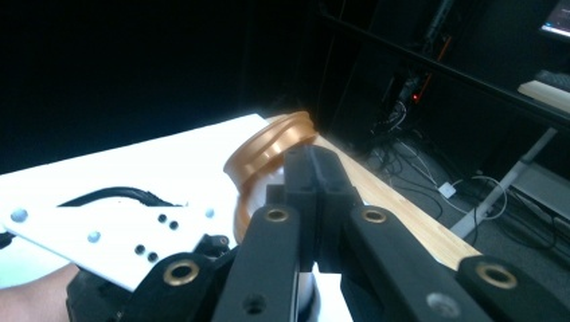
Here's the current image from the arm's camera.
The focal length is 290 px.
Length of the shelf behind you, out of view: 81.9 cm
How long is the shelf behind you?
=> 81.9 cm
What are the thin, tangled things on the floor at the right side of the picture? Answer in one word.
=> Cables
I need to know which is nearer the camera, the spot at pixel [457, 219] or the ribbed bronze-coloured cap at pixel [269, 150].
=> ribbed bronze-coloured cap at pixel [269, 150]
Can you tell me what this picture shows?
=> My black gripper is at a white object with a shiny copper-coloured top on a bright table, with part of a person's arm at the lower left and cables on the dark floor to the right.
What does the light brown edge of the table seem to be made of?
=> Wood
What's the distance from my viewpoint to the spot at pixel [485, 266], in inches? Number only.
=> 2.2
